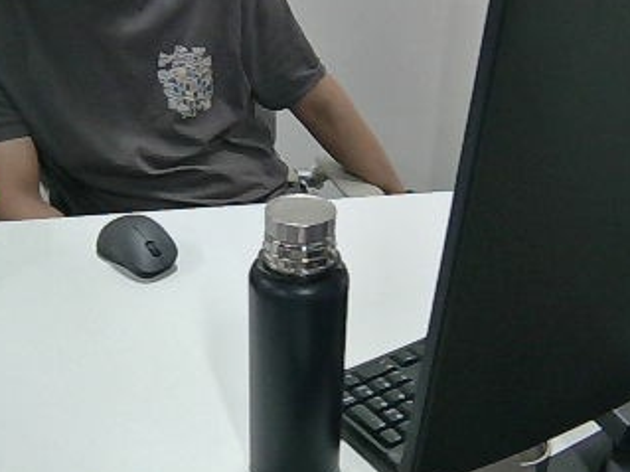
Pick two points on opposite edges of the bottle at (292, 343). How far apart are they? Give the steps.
True span ≈ 6.6 cm
Edge pixels: (249, 343), (344, 343)
Span in the image = 344 - 249 = 95 px
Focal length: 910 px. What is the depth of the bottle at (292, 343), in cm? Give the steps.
Distance from the camera = focal length * true span / span in the image = 910 * 6.6 / 95 = 63.2 cm
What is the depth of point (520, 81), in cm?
38.1
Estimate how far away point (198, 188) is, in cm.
131.8
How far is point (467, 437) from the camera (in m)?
0.505
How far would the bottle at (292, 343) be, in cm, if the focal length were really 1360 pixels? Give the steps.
Distance from the camera = focal length * true span / span in the image = 1360 * 6.6 / 95 = 94.5 cm
